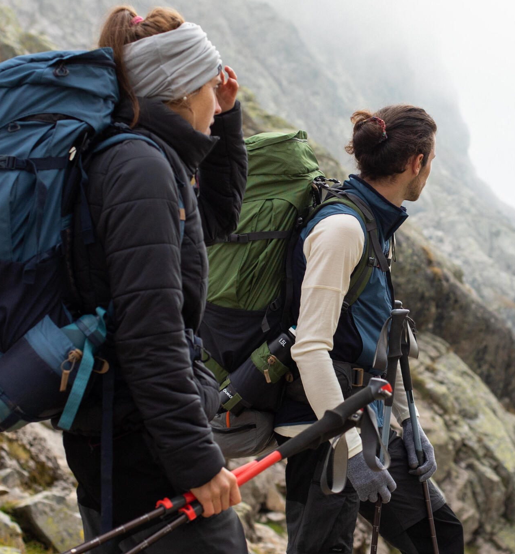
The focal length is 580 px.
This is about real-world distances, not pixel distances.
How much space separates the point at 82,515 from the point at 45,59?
2.13 m

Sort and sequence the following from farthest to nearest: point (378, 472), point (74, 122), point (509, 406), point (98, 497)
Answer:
point (509, 406) → point (378, 472) → point (98, 497) → point (74, 122)

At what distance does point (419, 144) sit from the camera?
4005mm

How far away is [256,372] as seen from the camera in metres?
3.80

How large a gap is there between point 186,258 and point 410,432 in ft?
7.93

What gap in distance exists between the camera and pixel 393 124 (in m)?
4.04

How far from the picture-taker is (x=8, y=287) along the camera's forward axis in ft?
7.12

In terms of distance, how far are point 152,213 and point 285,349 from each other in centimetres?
183

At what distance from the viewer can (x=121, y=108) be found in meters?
2.50

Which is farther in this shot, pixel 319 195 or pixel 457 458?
pixel 457 458

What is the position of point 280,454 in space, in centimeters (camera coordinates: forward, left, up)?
(267, -11, -80)

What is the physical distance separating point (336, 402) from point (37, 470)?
6.17m

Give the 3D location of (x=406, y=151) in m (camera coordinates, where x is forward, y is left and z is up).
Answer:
(3.99, -1.04, 0.88)

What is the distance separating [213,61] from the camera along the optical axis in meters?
2.70

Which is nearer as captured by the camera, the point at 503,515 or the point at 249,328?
the point at 249,328

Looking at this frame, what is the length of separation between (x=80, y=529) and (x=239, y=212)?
5046mm

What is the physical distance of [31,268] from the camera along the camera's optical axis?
7.08 feet

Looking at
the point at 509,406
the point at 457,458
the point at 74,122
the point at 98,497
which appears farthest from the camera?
the point at 509,406

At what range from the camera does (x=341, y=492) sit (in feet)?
12.2

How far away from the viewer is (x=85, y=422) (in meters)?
2.40

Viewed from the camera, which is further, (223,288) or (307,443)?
(223,288)

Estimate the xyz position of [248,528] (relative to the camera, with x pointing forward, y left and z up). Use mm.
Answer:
(9263, 135, -3911)

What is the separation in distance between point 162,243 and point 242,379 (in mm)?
1833
